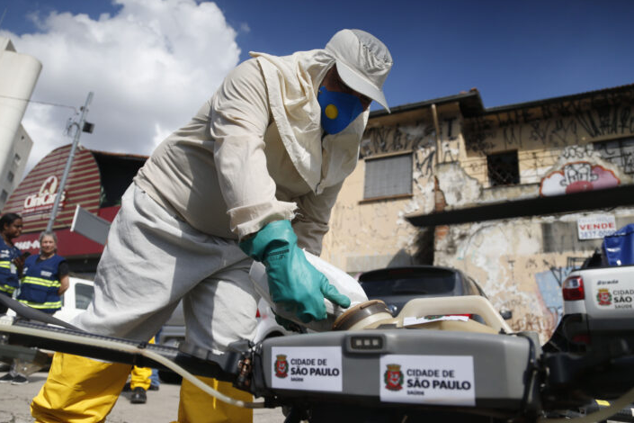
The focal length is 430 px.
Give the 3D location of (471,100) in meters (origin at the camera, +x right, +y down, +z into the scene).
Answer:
(4.14, -2.98, 11.72)

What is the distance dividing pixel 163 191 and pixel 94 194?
1707 centimetres

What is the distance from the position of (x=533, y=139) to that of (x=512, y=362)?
496 inches

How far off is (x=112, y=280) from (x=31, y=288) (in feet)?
12.3

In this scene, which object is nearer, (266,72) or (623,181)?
(266,72)

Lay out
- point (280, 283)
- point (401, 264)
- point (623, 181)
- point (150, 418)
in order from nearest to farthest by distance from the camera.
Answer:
point (280, 283)
point (150, 418)
point (623, 181)
point (401, 264)

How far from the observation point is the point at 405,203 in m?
11.9

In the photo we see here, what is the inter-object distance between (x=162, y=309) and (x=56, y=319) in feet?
1.26

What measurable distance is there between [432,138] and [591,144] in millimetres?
3840

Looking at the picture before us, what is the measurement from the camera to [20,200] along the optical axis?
62.4 ft

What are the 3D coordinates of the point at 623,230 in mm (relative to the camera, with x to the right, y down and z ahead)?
(3886, 242, 5635)

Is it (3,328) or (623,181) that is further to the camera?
(623,181)

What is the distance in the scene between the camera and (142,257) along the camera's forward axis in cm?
146

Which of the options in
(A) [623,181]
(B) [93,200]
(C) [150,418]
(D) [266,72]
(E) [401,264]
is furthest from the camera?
(B) [93,200]

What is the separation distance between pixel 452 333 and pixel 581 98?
1239 cm

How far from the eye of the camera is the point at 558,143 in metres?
11.5

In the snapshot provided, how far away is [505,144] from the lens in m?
12.1

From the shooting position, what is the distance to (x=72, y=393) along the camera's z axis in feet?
4.35

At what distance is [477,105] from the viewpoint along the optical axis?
11.9 m

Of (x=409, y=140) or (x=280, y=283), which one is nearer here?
(x=280, y=283)

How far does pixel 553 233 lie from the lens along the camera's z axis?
919 cm

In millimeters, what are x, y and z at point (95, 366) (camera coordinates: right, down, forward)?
(-699, 489, 1359)

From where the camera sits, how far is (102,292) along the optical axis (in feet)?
4.82
